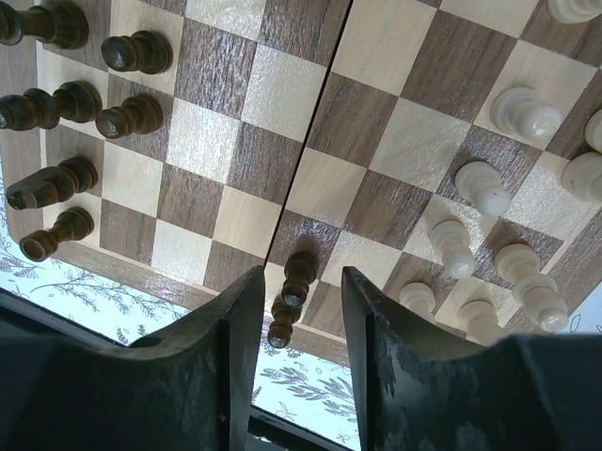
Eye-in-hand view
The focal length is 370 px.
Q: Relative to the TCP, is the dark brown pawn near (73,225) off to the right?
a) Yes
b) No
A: b
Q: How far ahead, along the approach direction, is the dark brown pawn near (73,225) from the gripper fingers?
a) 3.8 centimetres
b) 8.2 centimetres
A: a
